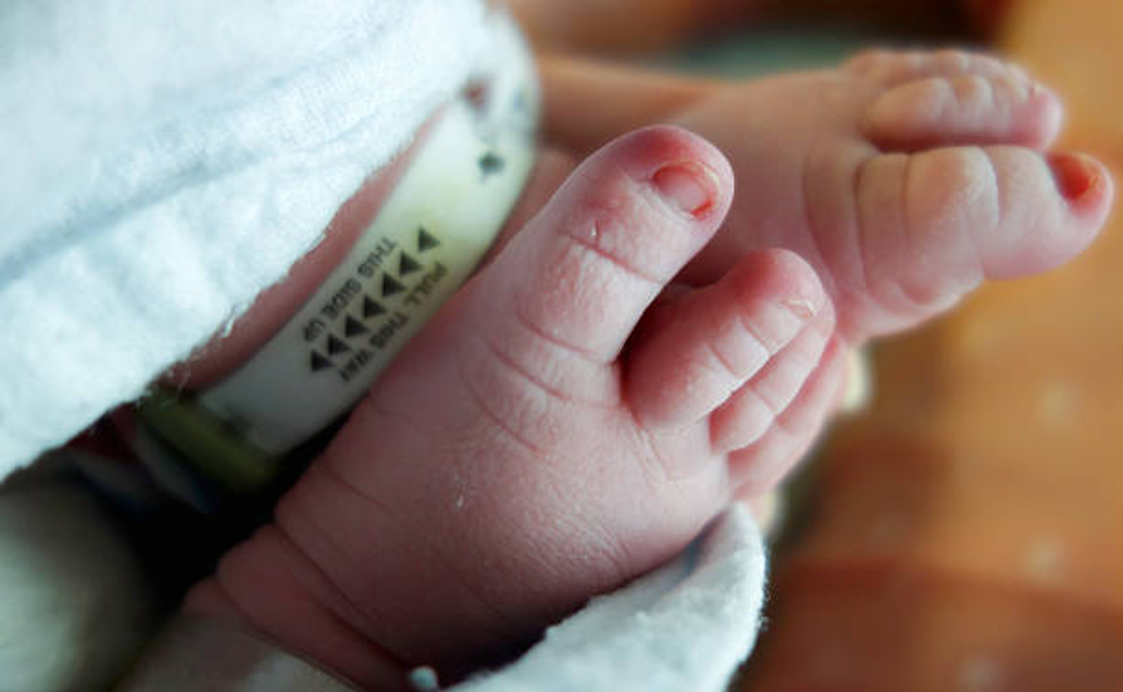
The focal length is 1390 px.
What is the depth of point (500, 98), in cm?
15.8
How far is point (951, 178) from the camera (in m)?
0.123
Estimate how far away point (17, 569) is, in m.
0.128
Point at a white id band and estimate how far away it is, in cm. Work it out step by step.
Pixel: (369, 287)
Opposite edges: (211, 470), (534, 81)
Size in the image = √((534 - 211)² + (470 - 81)²) = 506 px
Actual size ≈ 4.8 cm
Distance from the camera = focal length × actual size / size in the image = 1390 × 4.8 / 506 = 13.2 cm
